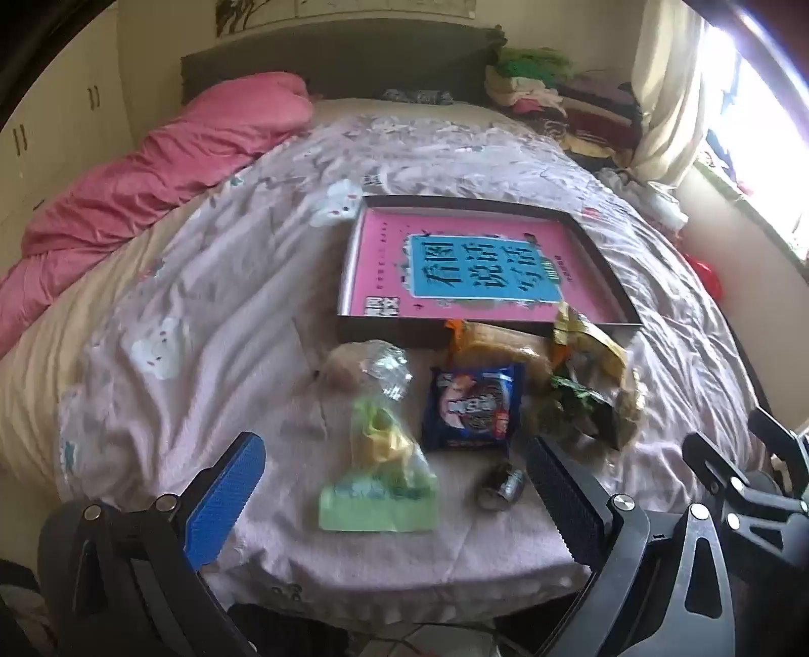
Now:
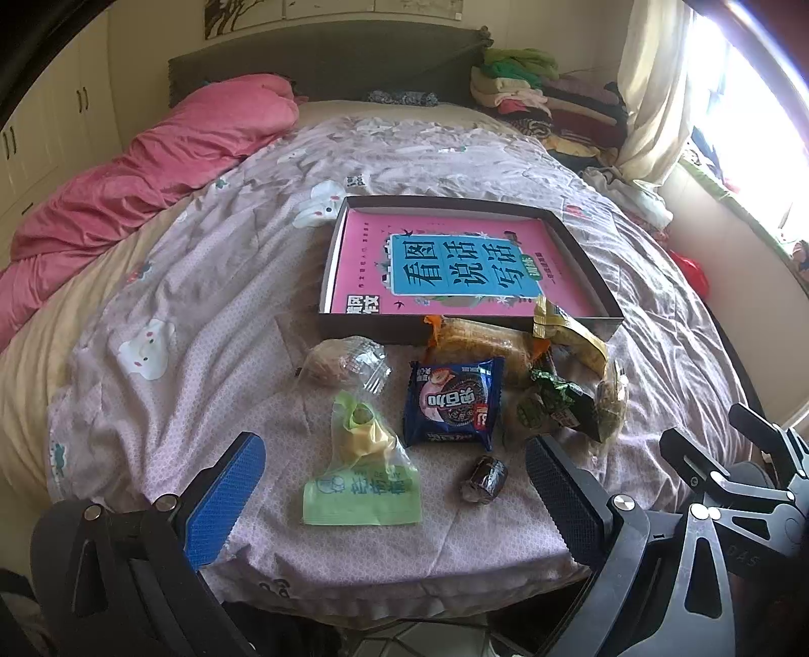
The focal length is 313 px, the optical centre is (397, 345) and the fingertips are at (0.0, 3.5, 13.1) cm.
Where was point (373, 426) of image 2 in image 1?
[393, 431]
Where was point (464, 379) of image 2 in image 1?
[486, 385]
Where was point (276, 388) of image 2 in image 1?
[294, 392]
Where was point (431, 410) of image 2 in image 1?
[451, 417]
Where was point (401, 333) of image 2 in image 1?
[421, 337]
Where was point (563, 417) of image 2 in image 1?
[582, 425]
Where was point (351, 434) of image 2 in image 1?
[370, 440]
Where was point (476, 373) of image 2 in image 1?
[497, 379]
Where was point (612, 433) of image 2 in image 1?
[629, 441]
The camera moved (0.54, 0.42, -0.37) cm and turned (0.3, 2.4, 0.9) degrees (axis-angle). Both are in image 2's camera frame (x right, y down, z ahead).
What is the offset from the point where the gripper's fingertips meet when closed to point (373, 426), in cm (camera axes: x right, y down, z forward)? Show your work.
In image 1: (393, 431)
Lens distortion: small
With the camera's turn undone = (393, 431) rotated by (-0.3, -2.4, -0.9) degrees = (381, 433)
Shift in x = 381 − 373 = 8 px, too small to triangulate
Depth ≈ 19.8 cm
Right of the camera = (x − centre x) × depth / focal length = (373 − 397) × 19.8 / 313 = -1.5 cm
Down from the camera = (y − centre y) × depth / focal length = (426 − 345) × 19.8 / 313 = 5.1 cm
Offset = (right, down, depth) − fingertips = (-1.5, 5.1, 19.8) − (0.0, 3.5, 13.1) = (-1.5, 1.6, 6.7) cm
Is that point where the fingertips would close? no
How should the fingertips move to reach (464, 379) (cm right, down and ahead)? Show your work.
In image 1: (486, 385)
Lens distortion: small
With the camera's turn undone = (486, 385) rotated by (-0.3, -2.4, -0.9) degrees = (473, 385)
Shift in x = 473 − 464 = 9 px, too small to triangulate
Depth ≈ 22.3 cm
Right of the camera = (x − centre x) × depth / focal length = (464 − 397) × 22.3 / 313 = 4.8 cm
Down from the camera = (y − centre y) × depth / focal length = (379 − 345) × 22.3 / 313 = 2.4 cm
Offset = (right, down, depth) − fingertips = (4.8, 2.4, 22.3) − (0.0, 3.5, 13.1) = (4.8, -1.1, 9.2) cm
Is that point where the fingertips would close? no
